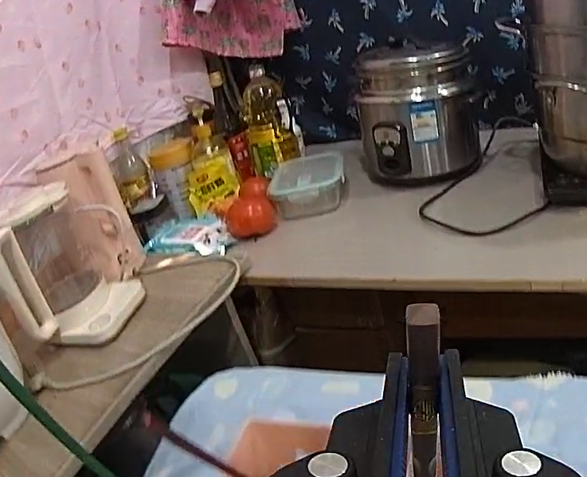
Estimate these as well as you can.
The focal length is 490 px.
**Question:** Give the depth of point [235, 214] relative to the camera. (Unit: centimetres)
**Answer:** 93.5 centimetres

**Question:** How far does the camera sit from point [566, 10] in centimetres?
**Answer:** 60.0 centimetres

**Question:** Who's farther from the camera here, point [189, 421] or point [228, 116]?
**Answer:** point [228, 116]

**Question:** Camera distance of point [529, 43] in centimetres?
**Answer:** 71.4 centimetres

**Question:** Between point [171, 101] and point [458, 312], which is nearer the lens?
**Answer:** point [458, 312]

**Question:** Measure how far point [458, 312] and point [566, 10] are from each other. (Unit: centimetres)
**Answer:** 52.5 centimetres

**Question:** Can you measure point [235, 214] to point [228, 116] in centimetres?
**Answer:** 31.9 centimetres

